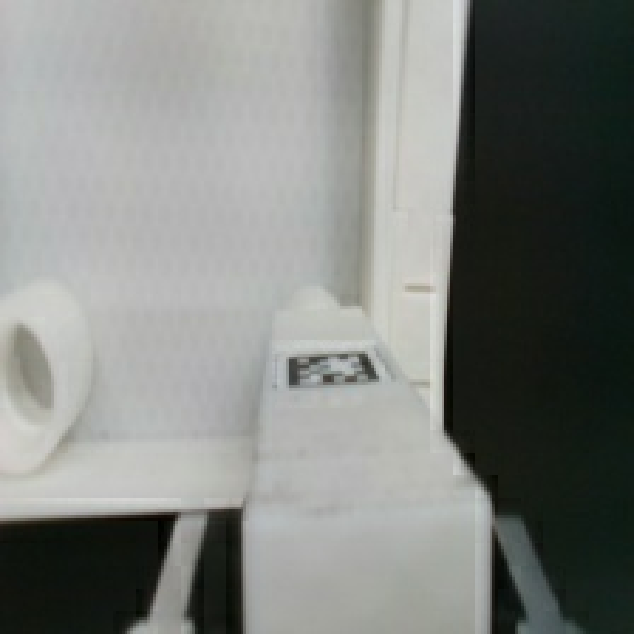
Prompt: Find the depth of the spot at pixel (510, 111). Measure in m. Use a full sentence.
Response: Measured from the camera, the spot at pixel (510, 111) is 0.187 m away.

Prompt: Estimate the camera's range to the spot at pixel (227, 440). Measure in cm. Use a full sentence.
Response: The spot at pixel (227, 440) sits 18.3 cm from the camera.

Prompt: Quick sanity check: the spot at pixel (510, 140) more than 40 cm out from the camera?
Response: Nope.

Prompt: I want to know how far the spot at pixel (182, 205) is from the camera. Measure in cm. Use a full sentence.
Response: The spot at pixel (182, 205) appears at a camera distance of 17.5 cm.

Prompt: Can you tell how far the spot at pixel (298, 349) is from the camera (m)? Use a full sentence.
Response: In this image, the depth of the spot at pixel (298, 349) is roughly 0.115 m.

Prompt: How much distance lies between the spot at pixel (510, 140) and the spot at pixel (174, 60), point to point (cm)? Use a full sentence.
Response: The spot at pixel (510, 140) and the spot at pixel (174, 60) are 13.7 cm apart.

